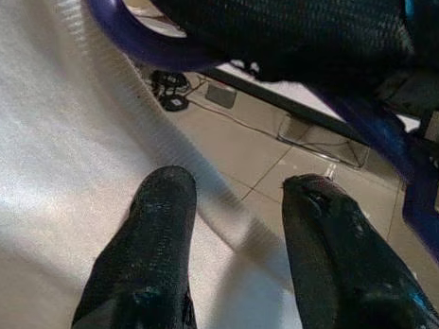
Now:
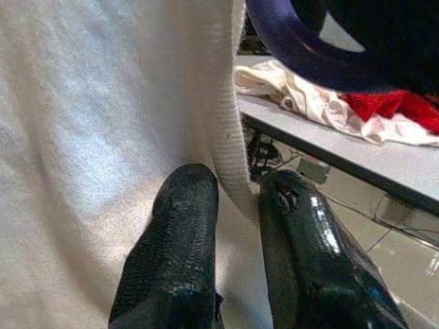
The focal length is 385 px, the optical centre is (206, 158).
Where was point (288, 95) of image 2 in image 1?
hidden
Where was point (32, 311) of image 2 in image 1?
out of view
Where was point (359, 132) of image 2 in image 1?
hidden
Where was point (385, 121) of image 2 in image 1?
hidden
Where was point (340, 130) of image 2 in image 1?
hidden
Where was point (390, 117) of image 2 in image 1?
hidden
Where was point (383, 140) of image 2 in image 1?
hidden
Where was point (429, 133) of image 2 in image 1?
hidden
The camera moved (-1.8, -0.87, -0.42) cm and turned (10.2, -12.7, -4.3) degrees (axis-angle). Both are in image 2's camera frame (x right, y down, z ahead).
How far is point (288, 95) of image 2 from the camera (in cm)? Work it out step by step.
Match in image 1: hidden, so can't triangulate
Depth ≈ 76.2 cm
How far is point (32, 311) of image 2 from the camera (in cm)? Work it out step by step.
Match in image 1: out of view, so can't triangulate
Depth ≈ 14.1 cm
